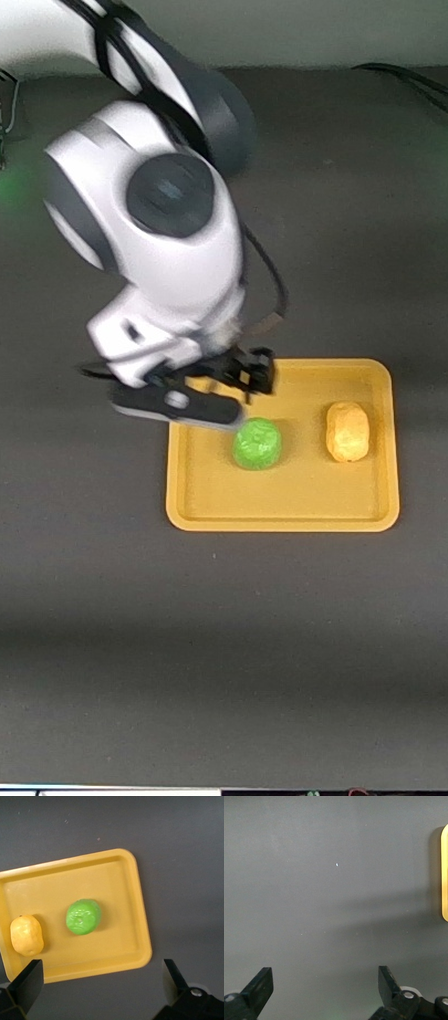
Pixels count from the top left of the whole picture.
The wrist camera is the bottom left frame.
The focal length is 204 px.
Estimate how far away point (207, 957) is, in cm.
46.6
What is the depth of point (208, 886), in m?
0.448
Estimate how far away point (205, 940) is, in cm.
46.2
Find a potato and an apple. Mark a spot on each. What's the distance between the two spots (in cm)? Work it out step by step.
Potato: pixel (27, 934), depth: about 39.9 cm
Apple: pixel (83, 917), depth: about 38.3 cm
Offset in the image plane: about 12.0 cm
Depth offset = 39.9 - 38.3 = 1.6 cm
Total distance = sqrt(offset in the image plane^2 + depth offset^2) = sqrt(12.0^2 + 1.6^2) = 12.1 cm
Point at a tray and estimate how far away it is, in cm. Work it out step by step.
Location: (116, 868)
Edge pixels: (57, 860), (80, 977)
Size in pixels = sqrt((80 - 57)^2 + (977 - 860)^2) = 119 px
True size: about 25.9 cm
Depth = focal length * true size / size in pixels = 204 * 25.9 / 119 = 44.4 cm
